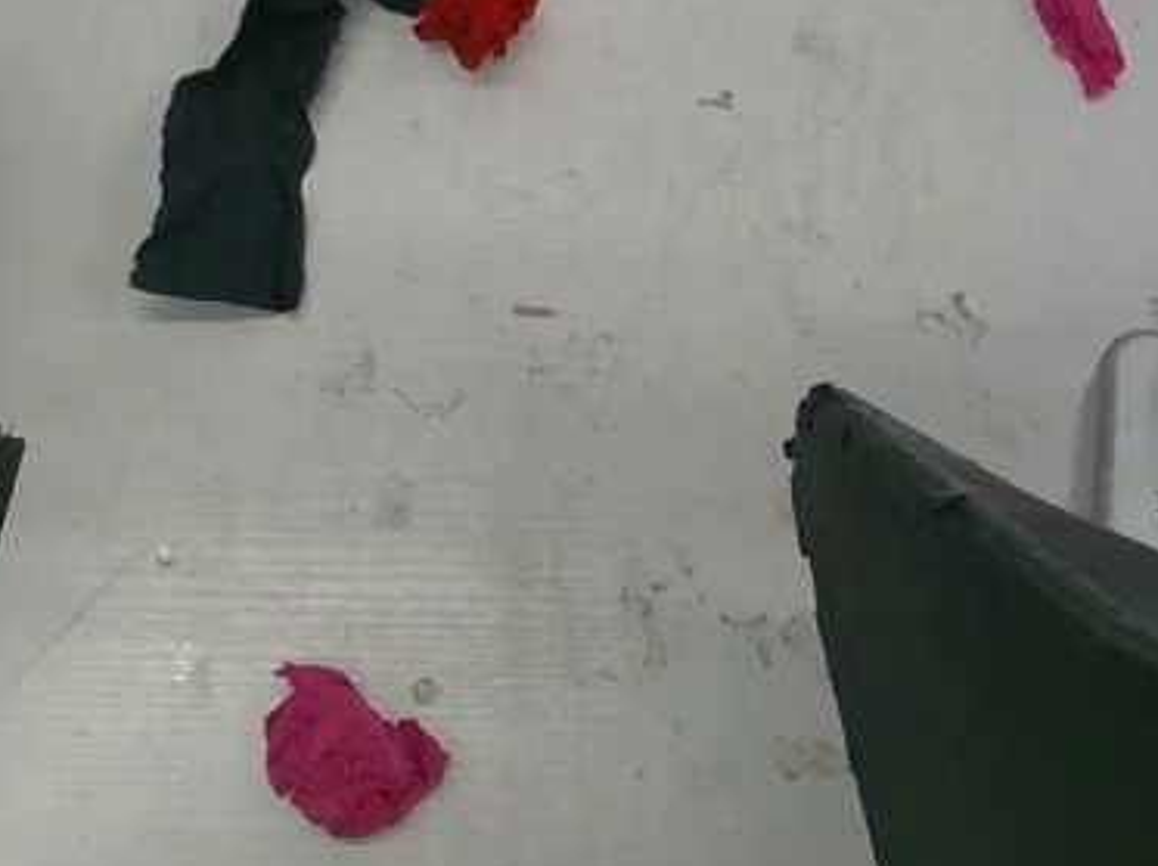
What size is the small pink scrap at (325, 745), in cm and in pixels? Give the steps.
Actual size ~ 4.1 cm
Opposite edges: (273, 710), (412, 805)
Apparent size = sqrt((412 - 273)**2 + (805 - 710)**2) = 168 px
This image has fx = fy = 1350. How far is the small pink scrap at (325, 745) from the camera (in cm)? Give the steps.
Distance = focal length * actual size / apparent size = 1350 * 4.1 / 168 = 32.9 cm
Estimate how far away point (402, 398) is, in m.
0.380
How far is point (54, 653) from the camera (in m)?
0.351
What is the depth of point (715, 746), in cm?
34.6
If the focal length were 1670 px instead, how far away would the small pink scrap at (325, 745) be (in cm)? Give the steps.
Distance = focal length * actual size / apparent size = 1670 * 4.1 / 168 = 40.8 cm
